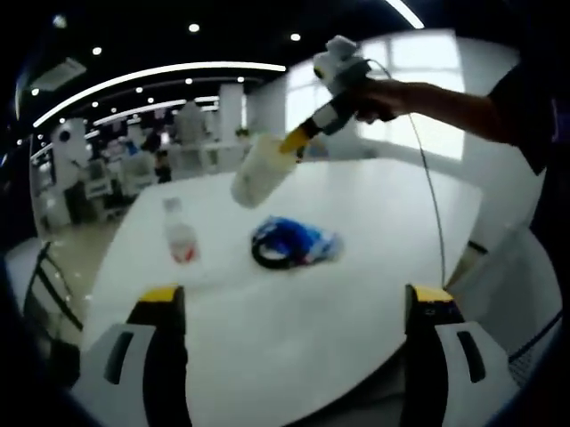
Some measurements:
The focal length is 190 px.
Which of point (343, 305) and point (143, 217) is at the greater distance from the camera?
Point (143, 217).
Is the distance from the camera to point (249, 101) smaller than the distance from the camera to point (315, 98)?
No.
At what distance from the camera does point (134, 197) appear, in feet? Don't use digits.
Six feet.
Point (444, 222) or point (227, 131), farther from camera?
Point (227, 131).
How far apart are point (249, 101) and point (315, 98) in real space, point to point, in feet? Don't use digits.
Ten feet.
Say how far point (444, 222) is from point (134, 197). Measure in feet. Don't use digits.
Ten feet.
